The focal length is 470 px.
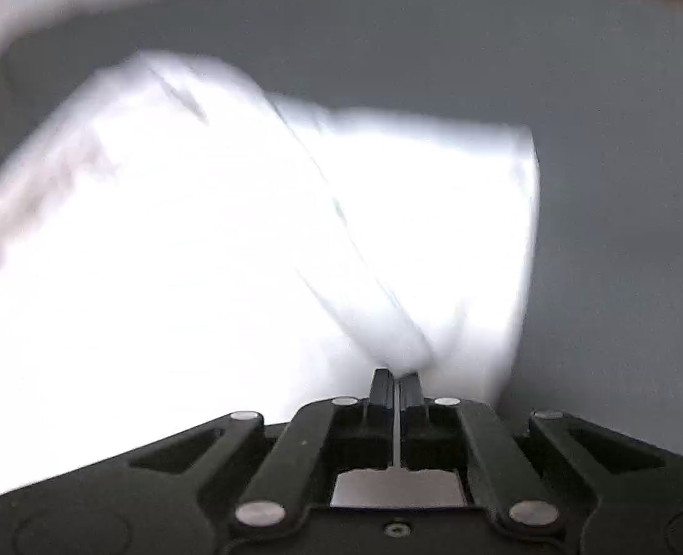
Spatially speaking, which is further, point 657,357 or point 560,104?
point 560,104

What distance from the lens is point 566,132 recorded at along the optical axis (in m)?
0.23

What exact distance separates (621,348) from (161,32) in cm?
49.3

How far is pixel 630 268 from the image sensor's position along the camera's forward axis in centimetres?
18.8

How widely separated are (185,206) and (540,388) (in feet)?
0.64

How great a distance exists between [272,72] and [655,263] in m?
0.29

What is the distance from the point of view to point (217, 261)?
0.22 metres

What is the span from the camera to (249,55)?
35.0 centimetres

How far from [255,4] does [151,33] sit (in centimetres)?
13.3

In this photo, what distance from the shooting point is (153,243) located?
0.757ft

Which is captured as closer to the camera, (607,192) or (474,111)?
(607,192)

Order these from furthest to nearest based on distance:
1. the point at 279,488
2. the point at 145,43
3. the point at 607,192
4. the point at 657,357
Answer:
1. the point at 145,43
2. the point at 607,192
3. the point at 657,357
4. the point at 279,488

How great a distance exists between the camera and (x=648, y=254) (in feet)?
0.61

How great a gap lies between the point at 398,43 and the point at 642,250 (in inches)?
8.65

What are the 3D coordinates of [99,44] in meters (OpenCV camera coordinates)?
(-0.306, -0.279, 0.463)

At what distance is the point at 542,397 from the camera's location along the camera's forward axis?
0.18 m

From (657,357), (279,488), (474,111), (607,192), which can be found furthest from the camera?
(474,111)

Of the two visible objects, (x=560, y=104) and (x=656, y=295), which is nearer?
(x=656, y=295)

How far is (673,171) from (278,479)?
0.795 feet

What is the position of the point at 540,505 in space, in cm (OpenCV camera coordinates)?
(2.9, 3.5, 5.9)

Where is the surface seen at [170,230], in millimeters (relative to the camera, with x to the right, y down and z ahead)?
(-90, -24, 232)

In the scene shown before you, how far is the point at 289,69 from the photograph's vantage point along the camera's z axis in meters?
0.33

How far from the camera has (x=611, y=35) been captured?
0.811 ft
